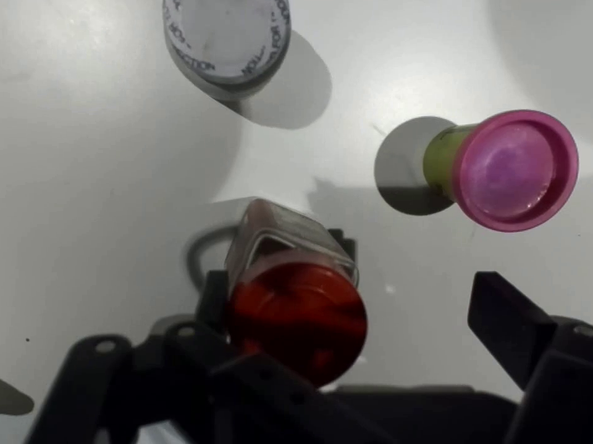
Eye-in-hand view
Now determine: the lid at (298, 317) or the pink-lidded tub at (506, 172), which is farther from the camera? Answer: The pink-lidded tub is farther.
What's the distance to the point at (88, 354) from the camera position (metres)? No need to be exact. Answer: Approximately 0.10 m.
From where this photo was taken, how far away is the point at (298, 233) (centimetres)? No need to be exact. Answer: The point at (298, 233) sits about 18 cm away.
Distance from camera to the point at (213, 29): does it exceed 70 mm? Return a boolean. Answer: True
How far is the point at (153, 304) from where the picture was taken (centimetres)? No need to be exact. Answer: Looks like 25 cm.
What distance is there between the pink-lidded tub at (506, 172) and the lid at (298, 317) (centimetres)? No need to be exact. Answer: The distance is about 12 cm.
